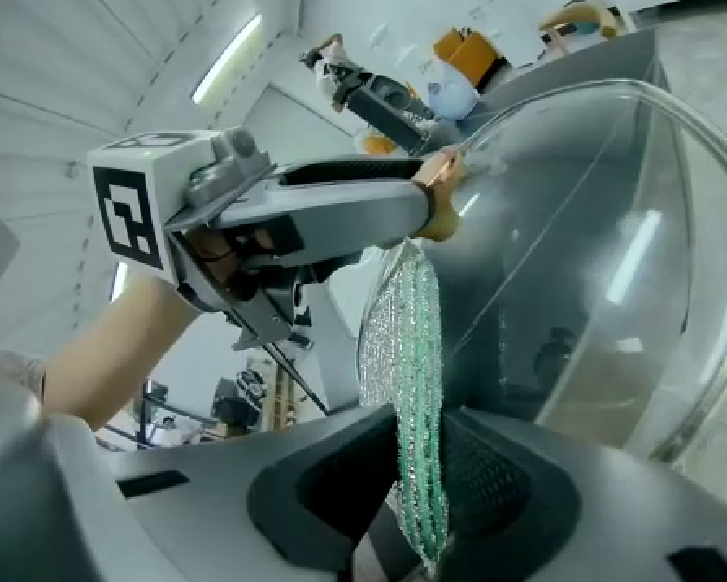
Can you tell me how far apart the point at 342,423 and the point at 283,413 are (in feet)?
11.84

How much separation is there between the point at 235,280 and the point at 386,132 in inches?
15.78

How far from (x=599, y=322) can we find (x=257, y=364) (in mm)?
4747

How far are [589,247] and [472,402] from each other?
0.11 m

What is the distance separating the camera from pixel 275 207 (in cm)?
10.8

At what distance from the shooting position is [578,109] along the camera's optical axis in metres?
0.11

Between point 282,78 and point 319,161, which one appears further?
point 282,78

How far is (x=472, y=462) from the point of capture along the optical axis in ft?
0.23

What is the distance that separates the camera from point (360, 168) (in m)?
0.15

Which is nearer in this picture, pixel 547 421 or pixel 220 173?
pixel 547 421

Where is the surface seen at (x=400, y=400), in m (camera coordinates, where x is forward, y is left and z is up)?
(0.099, -0.015, -0.047)

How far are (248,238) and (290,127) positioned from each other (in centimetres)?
457.7

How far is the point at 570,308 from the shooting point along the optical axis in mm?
89

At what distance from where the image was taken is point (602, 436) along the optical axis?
5.8 centimetres

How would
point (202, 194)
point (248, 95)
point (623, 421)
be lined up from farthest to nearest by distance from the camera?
point (248, 95) > point (202, 194) > point (623, 421)

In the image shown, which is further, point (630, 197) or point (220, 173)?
point (220, 173)

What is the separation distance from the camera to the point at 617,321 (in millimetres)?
67

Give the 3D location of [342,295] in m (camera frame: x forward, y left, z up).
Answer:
(0.494, 0.042, -0.008)

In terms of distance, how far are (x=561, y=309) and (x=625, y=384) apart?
0.05m

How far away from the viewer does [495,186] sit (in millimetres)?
171

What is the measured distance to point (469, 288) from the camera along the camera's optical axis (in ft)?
0.52

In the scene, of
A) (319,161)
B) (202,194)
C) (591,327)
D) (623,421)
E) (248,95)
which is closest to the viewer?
(623,421)

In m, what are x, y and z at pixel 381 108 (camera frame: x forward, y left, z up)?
(0.373, -0.017, 0.321)
